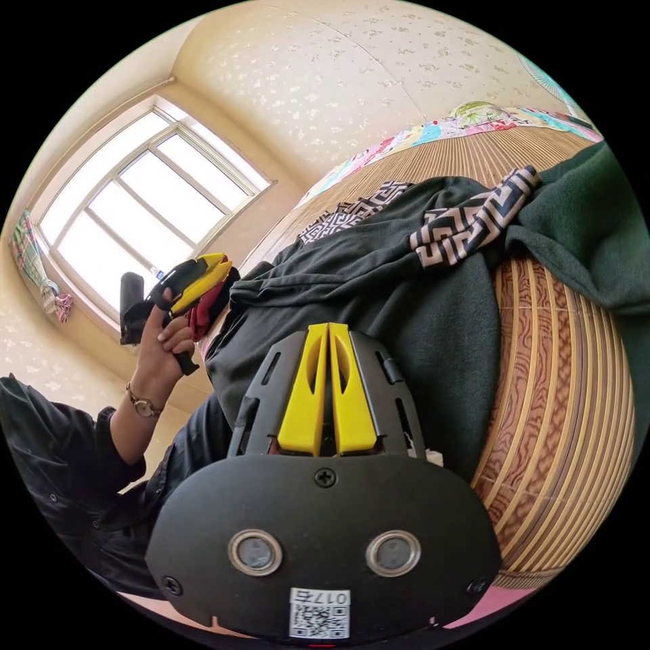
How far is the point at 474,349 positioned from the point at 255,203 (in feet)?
6.834

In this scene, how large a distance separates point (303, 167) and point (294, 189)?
0.865 ft

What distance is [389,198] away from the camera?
11.08 inches

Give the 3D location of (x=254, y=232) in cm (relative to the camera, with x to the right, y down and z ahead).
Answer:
(-66.4, -95.3, 161.0)

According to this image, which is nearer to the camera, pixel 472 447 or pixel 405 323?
pixel 472 447

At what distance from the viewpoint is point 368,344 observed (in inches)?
4.01

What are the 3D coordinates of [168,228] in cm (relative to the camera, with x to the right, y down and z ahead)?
(-147.9, -98.6, 128.6)

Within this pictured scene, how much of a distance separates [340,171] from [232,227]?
1065 mm

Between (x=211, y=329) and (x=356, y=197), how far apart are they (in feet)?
2.094

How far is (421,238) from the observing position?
14.9 centimetres

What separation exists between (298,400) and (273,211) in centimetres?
207.7

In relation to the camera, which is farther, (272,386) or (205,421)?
(205,421)

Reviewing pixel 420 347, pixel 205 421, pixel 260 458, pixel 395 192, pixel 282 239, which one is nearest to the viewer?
pixel 260 458

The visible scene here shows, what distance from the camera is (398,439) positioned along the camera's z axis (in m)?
0.059

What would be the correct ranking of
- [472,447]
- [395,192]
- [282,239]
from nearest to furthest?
1. [472,447]
2. [395,192]
3. [282,239]

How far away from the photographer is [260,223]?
161.7 centimetres

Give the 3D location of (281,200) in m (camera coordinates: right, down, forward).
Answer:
(-0.446, -1.372, 1.674)

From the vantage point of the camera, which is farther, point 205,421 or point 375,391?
point 205,421

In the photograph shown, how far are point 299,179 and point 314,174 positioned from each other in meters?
0.215

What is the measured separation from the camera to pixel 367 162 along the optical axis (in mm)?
735

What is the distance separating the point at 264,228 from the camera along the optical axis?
64.83 inches

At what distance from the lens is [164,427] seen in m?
1.124

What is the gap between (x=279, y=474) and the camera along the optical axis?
44 millimetres
